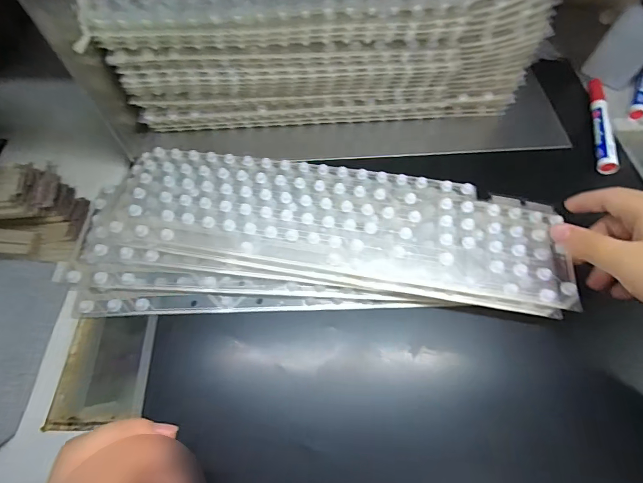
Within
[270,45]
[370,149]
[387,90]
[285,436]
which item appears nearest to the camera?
[285,436]

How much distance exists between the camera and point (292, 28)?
32.2cm

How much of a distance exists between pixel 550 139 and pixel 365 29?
25.8cm

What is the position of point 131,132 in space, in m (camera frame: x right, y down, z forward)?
(-0.207, -0.119, 0.397)

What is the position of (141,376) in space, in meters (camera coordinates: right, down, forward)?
(-0.140, 0.105, 0.284)

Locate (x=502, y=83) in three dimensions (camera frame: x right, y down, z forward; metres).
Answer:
(0.196, -0.171, 0.397)

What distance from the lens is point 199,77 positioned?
355 millimetres

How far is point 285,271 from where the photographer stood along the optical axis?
0.311 m

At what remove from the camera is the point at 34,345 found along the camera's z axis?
11.53 inches

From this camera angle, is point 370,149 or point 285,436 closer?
point 285,436

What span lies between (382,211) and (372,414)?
6.65 inches

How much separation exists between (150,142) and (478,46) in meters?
0.359

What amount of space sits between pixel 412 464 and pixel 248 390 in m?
0.129

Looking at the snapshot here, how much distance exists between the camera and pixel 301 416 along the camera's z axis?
27.3cm

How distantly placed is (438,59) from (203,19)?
22.2 cm

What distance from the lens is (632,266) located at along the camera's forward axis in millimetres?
239

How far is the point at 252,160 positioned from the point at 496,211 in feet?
0.782

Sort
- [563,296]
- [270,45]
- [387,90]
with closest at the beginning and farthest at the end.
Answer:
[563,296], [270,45], [387,90]

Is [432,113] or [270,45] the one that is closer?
[270,45]

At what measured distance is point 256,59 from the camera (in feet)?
1.132

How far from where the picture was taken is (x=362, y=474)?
255 mm

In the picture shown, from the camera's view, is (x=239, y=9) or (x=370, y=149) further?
(x=370, y=149)

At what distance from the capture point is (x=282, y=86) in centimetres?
37.2
